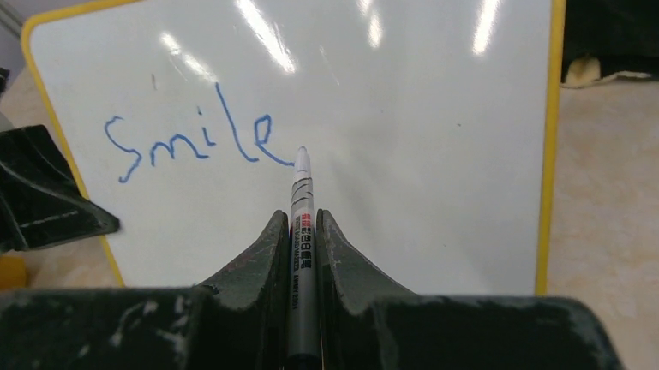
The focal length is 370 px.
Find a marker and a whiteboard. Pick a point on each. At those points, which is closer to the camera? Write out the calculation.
Marker: pixel (303, 326), depth ~ 8.4 cm
Whiteboard: pixel (369, 61), depth ~ 21.4 cm
Comparison: 8.4 < 21.4
Closer: marker
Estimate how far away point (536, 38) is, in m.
0.19
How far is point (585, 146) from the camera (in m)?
0.36
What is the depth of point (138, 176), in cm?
29.1
